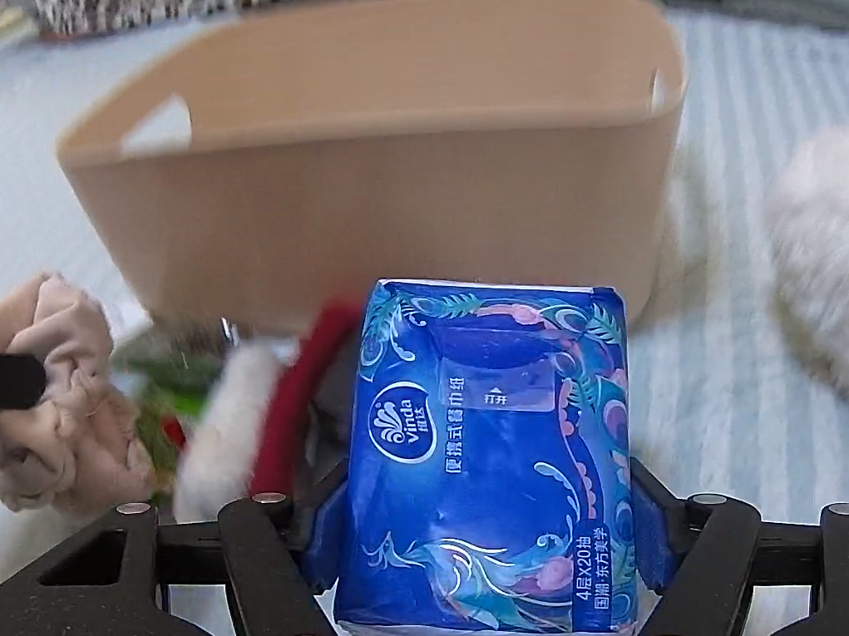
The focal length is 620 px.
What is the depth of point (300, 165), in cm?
21.1
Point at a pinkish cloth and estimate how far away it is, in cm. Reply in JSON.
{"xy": [71, 451], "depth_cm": 18.0}
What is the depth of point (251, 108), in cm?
39.9
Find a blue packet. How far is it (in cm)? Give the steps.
Position in the image: (487, 474)
Opposite edges: (350, 458), (628, 466)
Apparent size = √((628 − 350)² + (466 − 458)²) = 278 px
Physical size ≈ 5.5 cm
Distance = focal length × physical size / apparent size = 620 × 5.5 / 278 = 12.3 cm
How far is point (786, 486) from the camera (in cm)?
21.9
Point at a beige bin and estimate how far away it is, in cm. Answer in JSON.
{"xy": [312, 151], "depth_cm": 20.7}
